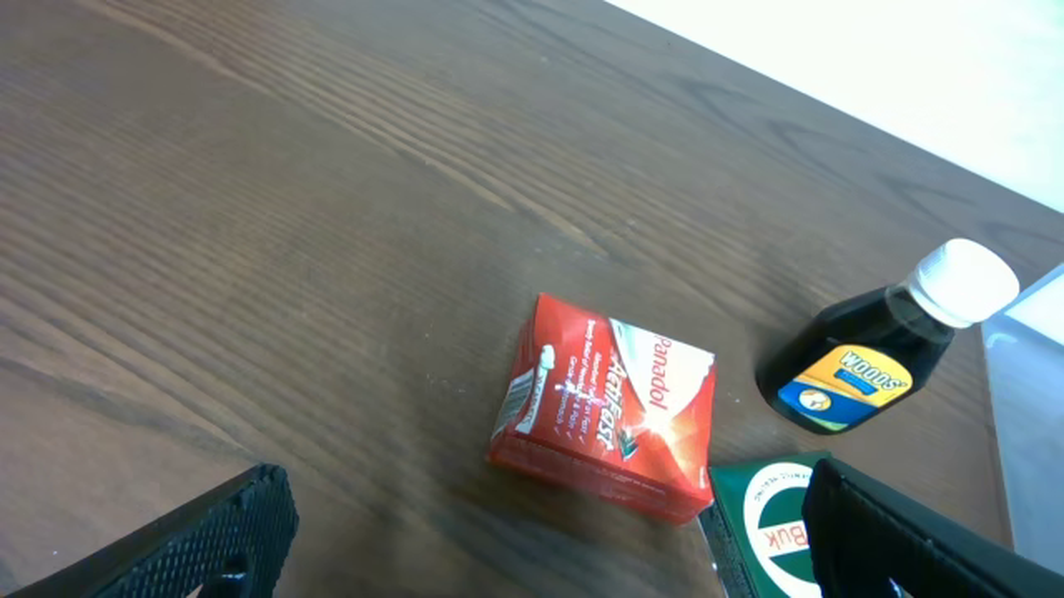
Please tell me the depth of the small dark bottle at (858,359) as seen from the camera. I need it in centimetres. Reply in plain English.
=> The distance from the camera to the small dark bottle at (858,359) is 23.4 centimetres.
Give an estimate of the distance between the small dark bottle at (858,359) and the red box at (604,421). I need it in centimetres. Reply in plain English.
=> Going straight from the small dark bottle at (858,359) to the red box at (604,421) covers 11.9 centimetres.
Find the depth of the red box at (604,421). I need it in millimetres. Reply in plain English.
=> The distance between the lens and the red box at (604,421) is 208 millimetres.
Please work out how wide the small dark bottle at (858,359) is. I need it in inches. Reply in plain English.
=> The physical width of the small dark bottle at (858,359) comes out to 1.8 inches.
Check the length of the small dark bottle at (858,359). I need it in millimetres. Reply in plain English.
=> Tip to tip, the small dark bottle at (858,359) measures about 113 millimetres.
